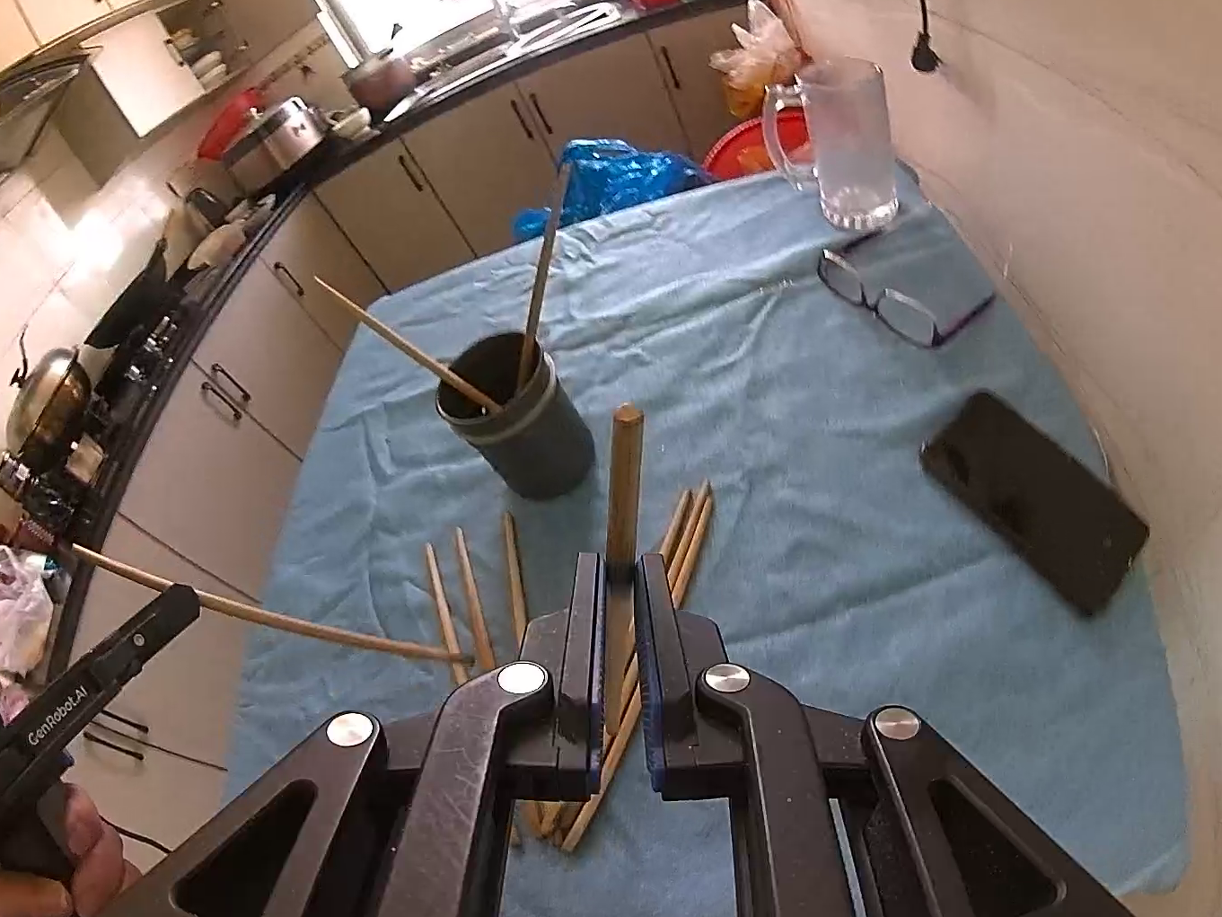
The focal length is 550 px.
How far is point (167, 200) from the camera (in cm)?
132.6
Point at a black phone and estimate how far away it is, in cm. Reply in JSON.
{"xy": [1041, 500], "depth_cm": 25.7}
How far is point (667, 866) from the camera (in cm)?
22.2
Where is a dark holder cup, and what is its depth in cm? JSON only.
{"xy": [538, 443], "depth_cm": 36.0}
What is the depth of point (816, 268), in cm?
45.0
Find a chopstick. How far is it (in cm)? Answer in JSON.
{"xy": [388, 334], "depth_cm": 34.8}
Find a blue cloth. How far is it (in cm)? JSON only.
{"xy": [842, 577], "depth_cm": 29.4}
